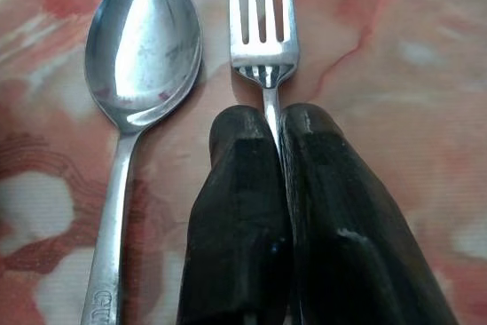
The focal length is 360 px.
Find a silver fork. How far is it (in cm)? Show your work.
Position in the image: (267, 62)
Edges: (231, 50), (298, 48)
Span in pixels = √((298 − 231)² + (50 − 48)²) = 67 px
Real span ≈ 2.6 cm
Distance = focal length × real span ÷ span in pixels = 360 × 2.6 ÷ 67 = 14.0 cm
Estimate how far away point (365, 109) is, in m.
0.119
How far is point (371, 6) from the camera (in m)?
0.145
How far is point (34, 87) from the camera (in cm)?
13.5
